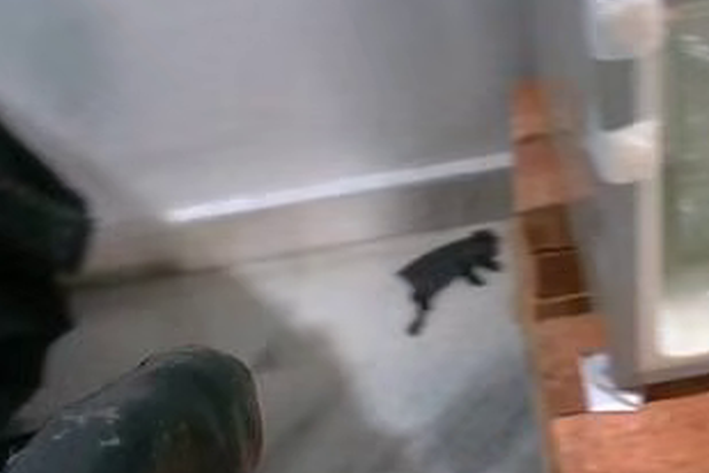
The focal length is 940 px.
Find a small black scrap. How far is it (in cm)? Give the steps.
Location: (453, 260)
Opposite edges: (412, 299), (496, 235)
Apparent span = √((496 - 412)² + (299 - 235)²) = 106 px
Actual span ≈ 12.6 cm
Depth = focal length × actual span / apparent span = 940 × 12.6 / 106 = 111.7 cm
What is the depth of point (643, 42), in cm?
45.4
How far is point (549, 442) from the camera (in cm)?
75.4
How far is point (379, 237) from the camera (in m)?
1.101
